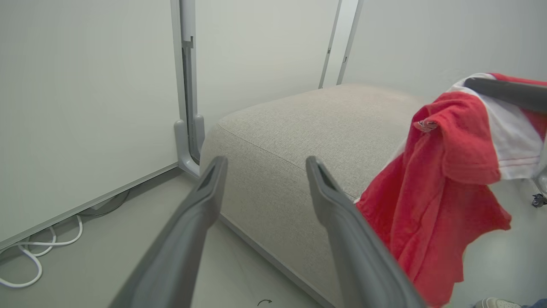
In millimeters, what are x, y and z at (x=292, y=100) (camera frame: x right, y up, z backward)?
(61, 146, -653)

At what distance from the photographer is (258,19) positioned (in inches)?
32.21

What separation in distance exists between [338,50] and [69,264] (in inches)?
63.08

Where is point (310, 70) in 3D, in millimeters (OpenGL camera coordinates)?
(247, 491, -1340)

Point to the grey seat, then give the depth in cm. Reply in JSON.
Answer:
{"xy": [307, 128], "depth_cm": 45.8}

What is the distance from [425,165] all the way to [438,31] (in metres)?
1.266

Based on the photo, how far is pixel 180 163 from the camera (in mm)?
781

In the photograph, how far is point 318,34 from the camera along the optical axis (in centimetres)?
123.6

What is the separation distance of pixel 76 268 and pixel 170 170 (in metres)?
0.425

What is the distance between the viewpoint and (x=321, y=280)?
14.81 inches

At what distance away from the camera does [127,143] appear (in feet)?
1.968

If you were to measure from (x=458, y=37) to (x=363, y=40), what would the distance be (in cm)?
47.1

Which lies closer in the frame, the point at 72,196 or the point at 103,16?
the point at 103,16

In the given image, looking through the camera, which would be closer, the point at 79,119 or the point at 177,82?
the point at 79,119

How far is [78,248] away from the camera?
0.525 meters

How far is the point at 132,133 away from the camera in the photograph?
1.965 ft

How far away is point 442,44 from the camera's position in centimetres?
104.8
